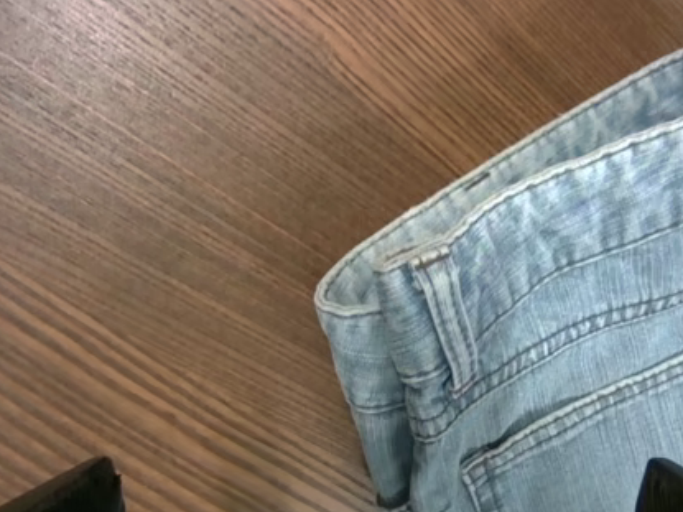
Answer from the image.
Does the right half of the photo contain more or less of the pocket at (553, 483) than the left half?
more

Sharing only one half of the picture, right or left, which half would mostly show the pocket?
right

